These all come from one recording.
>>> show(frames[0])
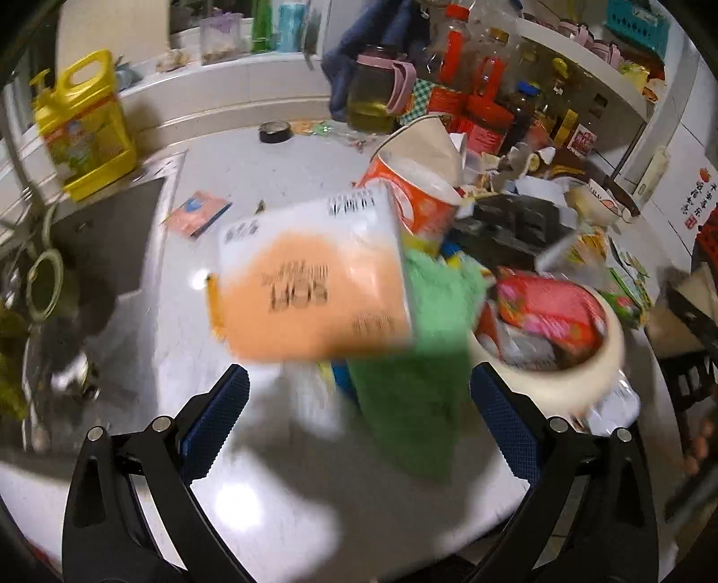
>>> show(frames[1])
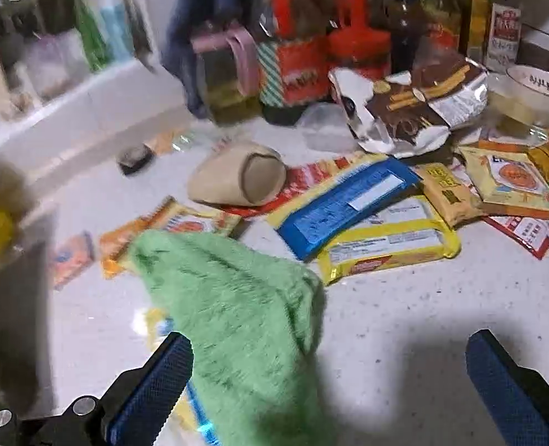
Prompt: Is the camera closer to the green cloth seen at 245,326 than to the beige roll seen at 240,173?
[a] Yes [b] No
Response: [a]

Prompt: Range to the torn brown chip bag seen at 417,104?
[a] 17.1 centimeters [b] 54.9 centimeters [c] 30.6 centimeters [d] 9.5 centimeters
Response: [c]

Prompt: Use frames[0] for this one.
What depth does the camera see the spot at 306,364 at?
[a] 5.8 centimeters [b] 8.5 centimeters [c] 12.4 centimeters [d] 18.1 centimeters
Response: [d]

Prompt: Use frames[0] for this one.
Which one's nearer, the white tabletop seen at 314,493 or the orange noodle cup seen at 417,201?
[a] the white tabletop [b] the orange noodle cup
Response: [a]

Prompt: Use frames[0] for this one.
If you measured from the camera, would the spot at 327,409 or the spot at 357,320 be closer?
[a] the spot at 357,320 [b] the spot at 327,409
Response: [a]

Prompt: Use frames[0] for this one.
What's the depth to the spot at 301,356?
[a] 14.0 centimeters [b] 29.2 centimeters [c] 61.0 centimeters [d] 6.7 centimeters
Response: [a]

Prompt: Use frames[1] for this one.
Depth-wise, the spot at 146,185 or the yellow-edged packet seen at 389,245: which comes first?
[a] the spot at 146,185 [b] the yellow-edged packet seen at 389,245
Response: [b]

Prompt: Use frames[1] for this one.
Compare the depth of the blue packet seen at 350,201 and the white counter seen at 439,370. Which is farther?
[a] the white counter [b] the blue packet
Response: [b]

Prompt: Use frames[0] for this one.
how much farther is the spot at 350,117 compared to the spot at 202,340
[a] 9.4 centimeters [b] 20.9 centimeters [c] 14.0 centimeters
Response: [b]

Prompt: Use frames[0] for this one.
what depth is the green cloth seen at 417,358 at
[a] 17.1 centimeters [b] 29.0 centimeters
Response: [a]

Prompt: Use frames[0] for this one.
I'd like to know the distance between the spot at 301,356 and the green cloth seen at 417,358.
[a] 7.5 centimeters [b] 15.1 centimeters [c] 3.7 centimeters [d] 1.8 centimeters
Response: [a]

